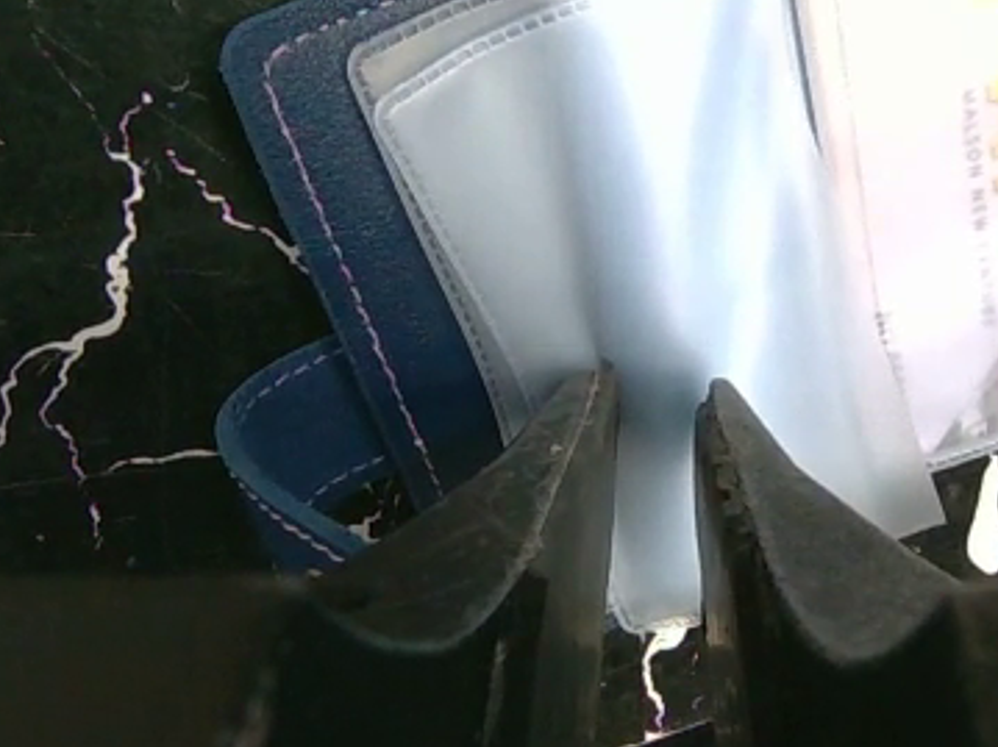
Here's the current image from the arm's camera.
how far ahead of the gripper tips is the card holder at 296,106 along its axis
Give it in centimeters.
1.1
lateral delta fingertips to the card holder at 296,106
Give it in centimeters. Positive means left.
4.0
